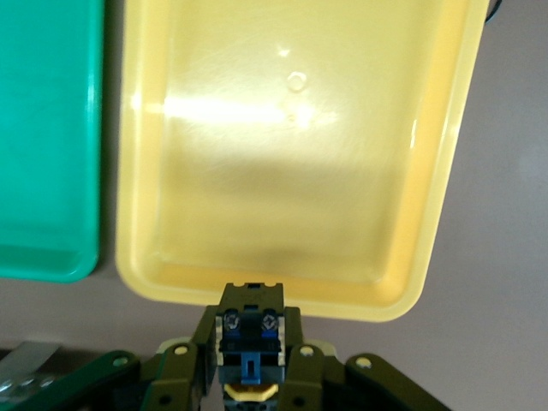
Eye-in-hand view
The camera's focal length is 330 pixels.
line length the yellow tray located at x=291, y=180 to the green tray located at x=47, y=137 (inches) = 8.3
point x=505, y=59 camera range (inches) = 11.0
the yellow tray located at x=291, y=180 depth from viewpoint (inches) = 11.6
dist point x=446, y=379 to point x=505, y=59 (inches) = 12.2
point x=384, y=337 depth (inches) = 12.9
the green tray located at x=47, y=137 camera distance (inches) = 11.0
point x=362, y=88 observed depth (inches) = 11.0
